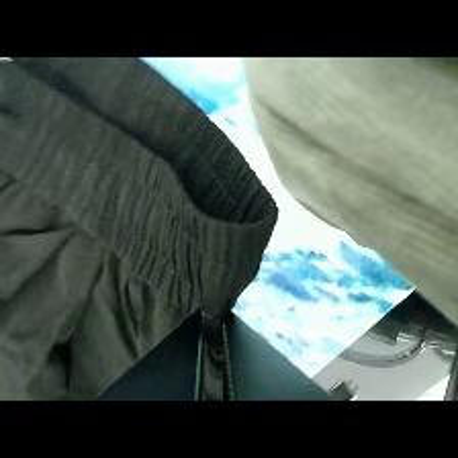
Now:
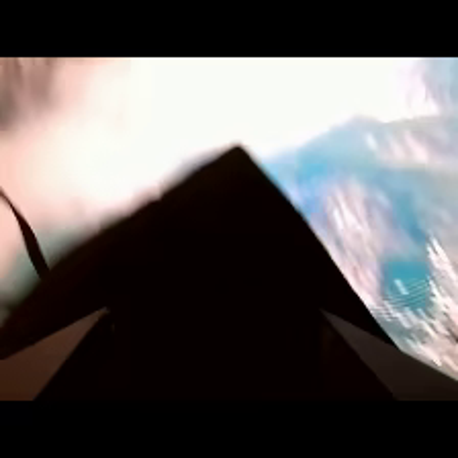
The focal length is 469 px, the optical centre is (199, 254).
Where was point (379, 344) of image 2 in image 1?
on the gripper
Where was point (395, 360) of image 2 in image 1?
on the gripper
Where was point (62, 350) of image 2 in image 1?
on the gripper
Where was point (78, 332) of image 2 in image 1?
on the gripper
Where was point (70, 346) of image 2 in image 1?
on the gripper
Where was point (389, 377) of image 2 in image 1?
on the gripper
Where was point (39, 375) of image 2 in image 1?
on the gripper
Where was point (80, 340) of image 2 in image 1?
on the gripper
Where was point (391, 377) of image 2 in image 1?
on the gripper
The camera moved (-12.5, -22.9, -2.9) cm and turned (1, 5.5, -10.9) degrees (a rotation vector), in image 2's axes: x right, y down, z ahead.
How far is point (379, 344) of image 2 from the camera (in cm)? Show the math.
Match in image 1: it moves with the camera, so can't triangulate
Depth ≈ 13.1 cm
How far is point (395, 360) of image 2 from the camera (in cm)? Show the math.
Match in image 1: it moves with the camera, so can't triangulate
Depth ≈ 12.0 cm
